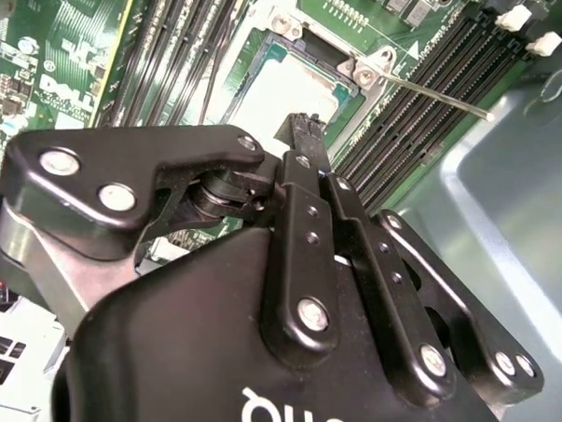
Q1. Find the distance between the surface at (9, 377) and the camera. Roughly is fine.
A1. 0.22 meters

Q2. Not the pixel distance, the real one: how far is the surface at (250, 167) from the surface at (9, 377)? Roughly is fine.
A2. 0.22 meters

Q3. Looking at this photo, what's the depth of the surface at (559, 93)? Roughly is fine.
A3. 0.16 meters

Q4. For this image, determine the depth of the surface at (356, 50). Roughly is fine.
A4. 0.17 meters

